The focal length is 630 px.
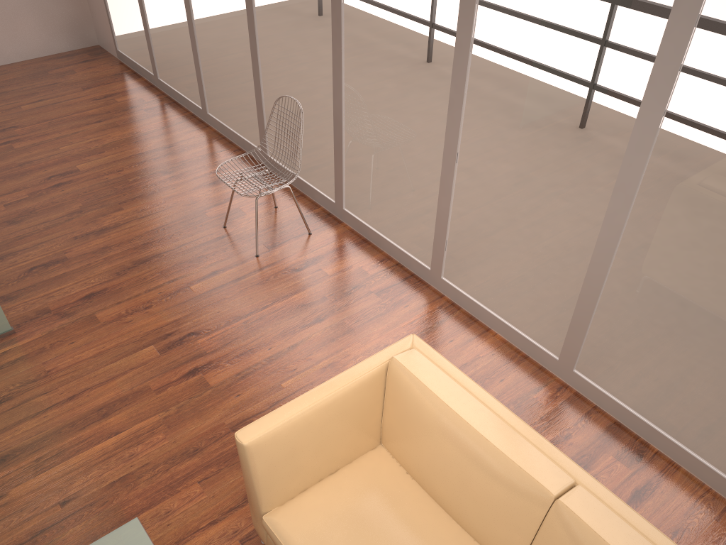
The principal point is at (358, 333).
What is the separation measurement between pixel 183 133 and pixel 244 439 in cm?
427

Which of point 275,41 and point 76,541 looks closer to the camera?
point 76,541

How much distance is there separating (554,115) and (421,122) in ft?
2.97

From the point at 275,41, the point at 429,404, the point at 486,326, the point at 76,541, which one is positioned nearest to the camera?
the point at 429,404

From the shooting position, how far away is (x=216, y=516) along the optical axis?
2848mm

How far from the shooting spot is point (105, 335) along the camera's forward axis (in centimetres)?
372

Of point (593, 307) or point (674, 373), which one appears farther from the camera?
point (593, 307)

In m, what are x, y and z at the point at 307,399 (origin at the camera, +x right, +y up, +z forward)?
(-0.19, -0.25, 2.31)

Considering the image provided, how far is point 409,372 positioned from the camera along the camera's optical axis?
7.78 ft

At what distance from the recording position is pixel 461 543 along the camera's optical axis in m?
2.32

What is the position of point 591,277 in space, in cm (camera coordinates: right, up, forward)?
(112, 27, 300)

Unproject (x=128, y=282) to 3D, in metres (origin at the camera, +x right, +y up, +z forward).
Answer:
(-1.50, 0.33, 4.08)

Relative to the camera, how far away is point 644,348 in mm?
2939

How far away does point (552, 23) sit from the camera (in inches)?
103

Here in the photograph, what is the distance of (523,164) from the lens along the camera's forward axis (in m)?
3.05

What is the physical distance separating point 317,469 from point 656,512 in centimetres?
161

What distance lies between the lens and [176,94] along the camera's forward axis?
19.9ft

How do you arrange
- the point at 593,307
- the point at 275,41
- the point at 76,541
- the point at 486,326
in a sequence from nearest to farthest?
the point at 76,541 < the point at 593,307 < the point at 486,326 < the point at 275,41

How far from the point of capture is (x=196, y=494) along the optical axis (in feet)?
9.61

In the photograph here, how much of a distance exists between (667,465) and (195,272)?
3016mm

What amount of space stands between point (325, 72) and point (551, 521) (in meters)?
3.14

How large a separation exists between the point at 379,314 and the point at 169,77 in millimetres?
3752
